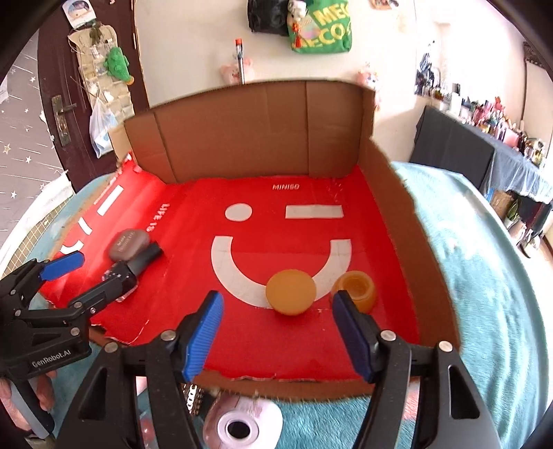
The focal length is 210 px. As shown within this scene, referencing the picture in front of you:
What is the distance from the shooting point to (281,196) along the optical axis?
0.863 ft

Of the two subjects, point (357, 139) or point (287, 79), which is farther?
point (357, 139)

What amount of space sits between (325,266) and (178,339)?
0.142 m

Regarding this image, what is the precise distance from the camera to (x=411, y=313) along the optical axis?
0.117 m

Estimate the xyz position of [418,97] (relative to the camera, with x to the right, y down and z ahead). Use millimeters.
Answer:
(898, -909, 891)

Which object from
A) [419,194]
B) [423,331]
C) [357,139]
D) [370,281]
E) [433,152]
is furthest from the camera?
[433,152]

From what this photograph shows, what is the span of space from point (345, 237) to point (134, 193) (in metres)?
0.298

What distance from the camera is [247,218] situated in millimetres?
238

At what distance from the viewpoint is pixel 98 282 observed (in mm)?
178

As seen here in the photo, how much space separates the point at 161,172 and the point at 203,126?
11.3cm

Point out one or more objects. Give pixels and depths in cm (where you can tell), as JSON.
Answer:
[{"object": "case", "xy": [128, 244], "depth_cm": 19.6}, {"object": "teal blanket", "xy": [484, 276]}, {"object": "white roll", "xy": [241, 424]}, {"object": "orange round lid", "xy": [291, 292], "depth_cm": 15.0}]

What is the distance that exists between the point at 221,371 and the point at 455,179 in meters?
0.471

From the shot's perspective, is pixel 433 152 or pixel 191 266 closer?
pixel 191 266

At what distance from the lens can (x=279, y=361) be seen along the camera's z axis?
0.130 meters

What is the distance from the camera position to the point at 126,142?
0.249 m

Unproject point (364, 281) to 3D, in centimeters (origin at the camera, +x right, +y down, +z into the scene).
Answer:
(6.6, 3.1, 14.7)

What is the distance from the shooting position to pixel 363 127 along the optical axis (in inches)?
8.58

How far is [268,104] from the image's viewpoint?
0.711ft
